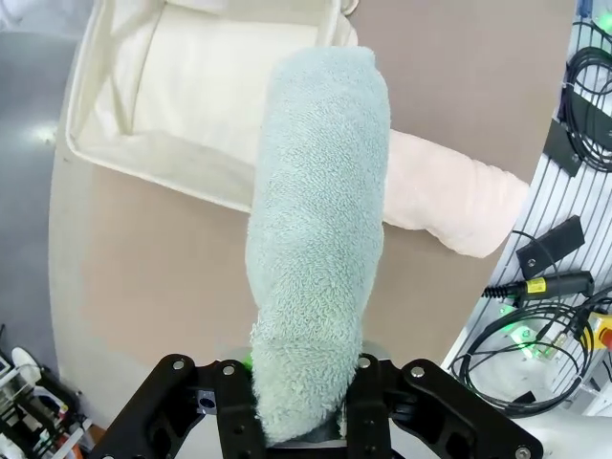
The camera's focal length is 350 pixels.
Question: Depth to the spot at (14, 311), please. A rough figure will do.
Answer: 1.87 m

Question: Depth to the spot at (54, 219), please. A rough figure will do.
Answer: 1.54 m

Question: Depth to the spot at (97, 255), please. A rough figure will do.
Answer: 0.50 m

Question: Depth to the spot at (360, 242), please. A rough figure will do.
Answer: 0.13 m

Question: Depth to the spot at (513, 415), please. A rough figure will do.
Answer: 0.40 m

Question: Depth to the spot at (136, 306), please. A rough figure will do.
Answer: 0.51 m

